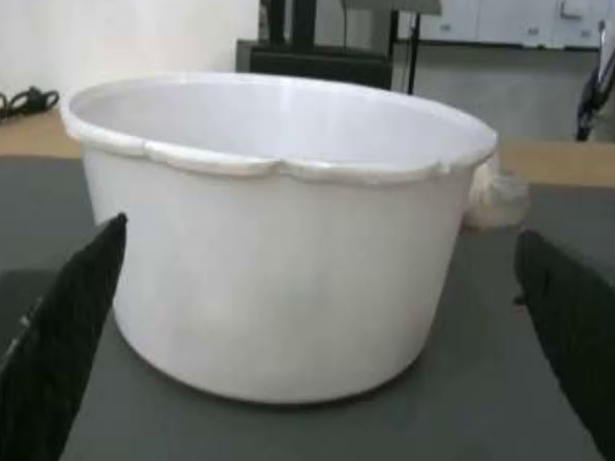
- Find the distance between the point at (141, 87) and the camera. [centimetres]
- ~34.2 cm
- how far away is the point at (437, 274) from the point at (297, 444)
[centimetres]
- ~9.4 cm
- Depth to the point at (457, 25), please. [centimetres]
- ~291.6 cm
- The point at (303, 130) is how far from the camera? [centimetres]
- ~38.9 cm
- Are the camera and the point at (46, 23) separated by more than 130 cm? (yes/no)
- no
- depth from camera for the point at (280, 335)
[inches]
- ~9.0 in
